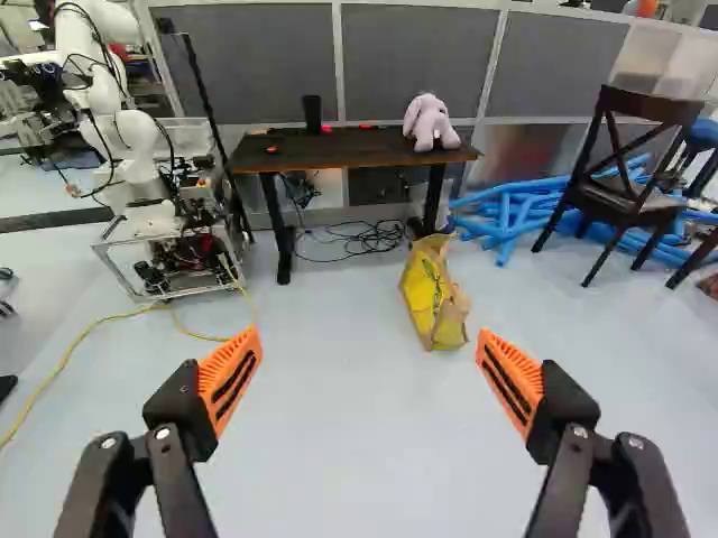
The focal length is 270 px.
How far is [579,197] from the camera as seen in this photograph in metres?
1.41

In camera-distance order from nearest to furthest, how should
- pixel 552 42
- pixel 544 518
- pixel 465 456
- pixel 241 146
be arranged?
pixel 544 518, pixel 465 456, pixel 241 146, pixel 552 42

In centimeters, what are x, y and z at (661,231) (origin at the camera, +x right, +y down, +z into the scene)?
(158.1, -25.2, 138.7)

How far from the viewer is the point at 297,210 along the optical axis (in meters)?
1.87

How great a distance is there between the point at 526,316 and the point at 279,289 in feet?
4.17

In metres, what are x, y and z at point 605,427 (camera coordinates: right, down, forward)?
(0.839, 0.525, 0.913)

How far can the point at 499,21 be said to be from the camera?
1.43 meters

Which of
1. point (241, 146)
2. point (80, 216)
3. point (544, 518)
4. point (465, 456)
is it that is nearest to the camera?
point (544, 518)

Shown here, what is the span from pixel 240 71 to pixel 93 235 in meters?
1.55

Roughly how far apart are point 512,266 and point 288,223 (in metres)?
1.50

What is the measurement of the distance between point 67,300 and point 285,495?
156.1 cm

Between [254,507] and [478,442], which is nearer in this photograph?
[254,507]

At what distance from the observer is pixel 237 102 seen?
1499 millimetres

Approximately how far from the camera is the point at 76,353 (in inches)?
45.11

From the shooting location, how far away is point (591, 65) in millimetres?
1607

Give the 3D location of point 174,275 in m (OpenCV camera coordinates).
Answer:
(-1.005, -0.018, 1.397)

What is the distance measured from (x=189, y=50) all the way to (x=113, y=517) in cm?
155.8

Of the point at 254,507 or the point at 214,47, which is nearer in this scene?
the point at 254,507

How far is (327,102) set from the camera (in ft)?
5.16

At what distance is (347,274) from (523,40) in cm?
168.0

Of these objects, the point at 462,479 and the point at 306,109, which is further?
the point at 306,109

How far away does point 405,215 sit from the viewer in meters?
2.02

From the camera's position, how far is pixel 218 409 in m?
0.13
